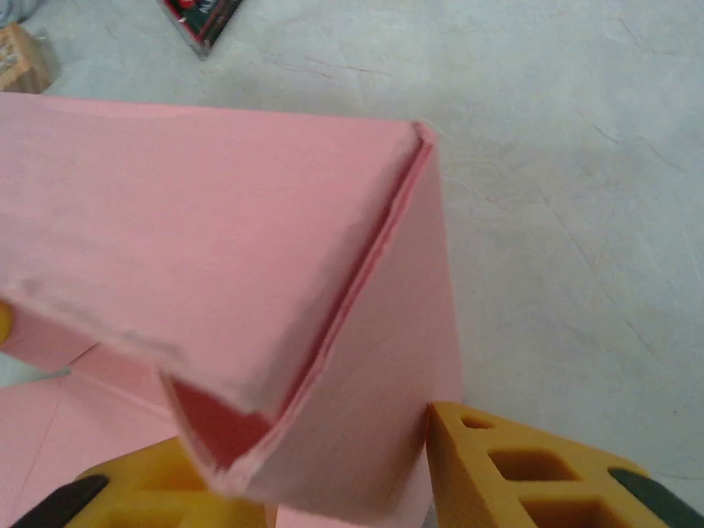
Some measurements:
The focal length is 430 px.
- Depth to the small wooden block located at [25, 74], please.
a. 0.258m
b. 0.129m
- a.
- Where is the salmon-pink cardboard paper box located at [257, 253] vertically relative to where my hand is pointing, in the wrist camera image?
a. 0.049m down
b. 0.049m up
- b.
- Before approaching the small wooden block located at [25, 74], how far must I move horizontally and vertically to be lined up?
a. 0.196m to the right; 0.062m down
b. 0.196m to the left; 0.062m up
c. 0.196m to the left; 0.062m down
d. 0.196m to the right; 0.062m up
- b.
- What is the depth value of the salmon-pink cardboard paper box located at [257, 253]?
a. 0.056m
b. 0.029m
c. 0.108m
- a.
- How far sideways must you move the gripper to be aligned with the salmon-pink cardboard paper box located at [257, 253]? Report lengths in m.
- 0.013m to the left.
